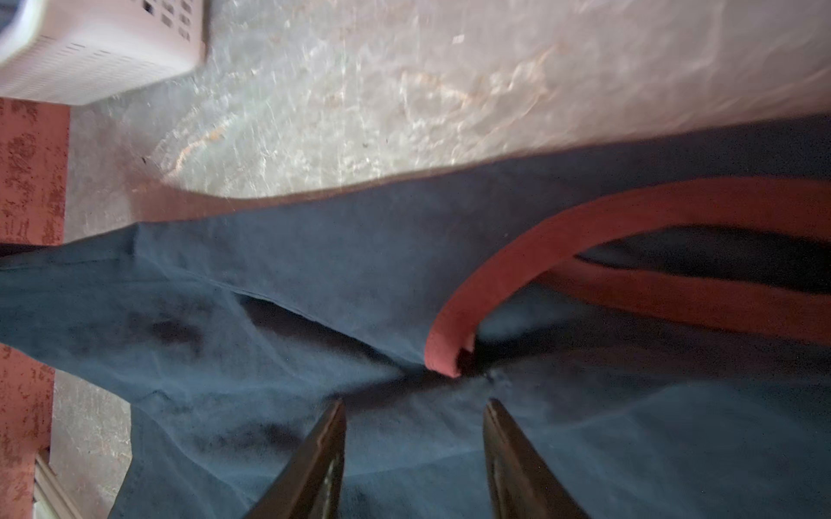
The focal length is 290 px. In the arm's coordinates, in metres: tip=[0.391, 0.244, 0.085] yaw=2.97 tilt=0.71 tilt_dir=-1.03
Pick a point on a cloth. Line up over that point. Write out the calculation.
Cloth: pixel (238, 318)
Where the gripper would land: (456, 372)
Gap right in the picture ≈ -0.156 m
Gap up in the picture ≈ 0.014 m
Picture right, in the arm's axes = (cos(yaw), sin(yaw)) = (cos(2.97), sin(2.97)) = (-0.985, 0.171)
Picture up, in the arm's axes = (-sin(yaw), cos(yaw)) = (-0.171, -0.985)
Move = gap right × picture right + gap up × picture up = -0.156 × (-0.985, 0.171) + 0.014 × (-0.171, -0.985) = (0.151, -0.040) m
Goal = tip + move = (0.391, 0.244) + (0.151, -0.040) = (0.542, 0.204) m
Distance to move = √(0.151² + (-0.040)²) = 0.156 m
Lined up before the move (within 0.02 m)? 0.156 ≥ 0.02, so no
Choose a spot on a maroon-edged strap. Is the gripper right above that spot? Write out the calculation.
Maroon-edged strap: pixel (593, 219)
Where the gripper would land: (456, 372)
Gap right in the picture ≈ 0.057 m
Gap up in the picture ≈ 0.065 m
Picture right, in the arm's axes = (cos(yaw), sin(yaw)) = (cos(2.97), sin(2.97)) = (-0.985, 0.171)
Picture up, in the arm's axes = (-sin(yaw), cos(yaw)) = (-0.171, -0.985)
Move = gap right × picture right + gap up × picture up = 0.057 × (-0.985, 0.171) + 0.065 × (-0.171, -0.985) = (-0.067, -0.054) m
Goal = tip + move = (0.391, 0.244) + (-0.067, -0.054) = (0.324, 0.190) m
Distance to move = √((-0.067)² + (-0.054)²) = 0.086 m
Lined up (within 0.02 m)? 0.086 ≥ 0.02, so no
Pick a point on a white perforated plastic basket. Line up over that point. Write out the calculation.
White perforated plastic basket: pixel (82, 51)
Where the gripper would land: (456, 372)
Gap right in the picture ≈ -0.262 m
Gap up in the picture ≈ 0.196 m
Picture right, in the arm's axes = (cos(yaw), sin(yaw)) = (cos(2.97), sin(2.97)) = (-0.985, 0.171)
Picture up, in the arm's axes = (-sin(yaw), cos(yaw)) = (-0.171, -0.985)
Move = gap right × picture right + gap up × picture up = -0.262 × (-0.985, 0.171) + 0.196 × (-0.171, -0.985) = (0.225, -0.238) m
Goal = tip + move = (0.391, 0.244) + (0.225, -0.238) = (0.616, 0.006) m
Distance to move = √(0.225² + (-0.238)²) = 0.328 m
Lined up before the move (within 0.02 m)? 0.328 ≥ 0.02, so no
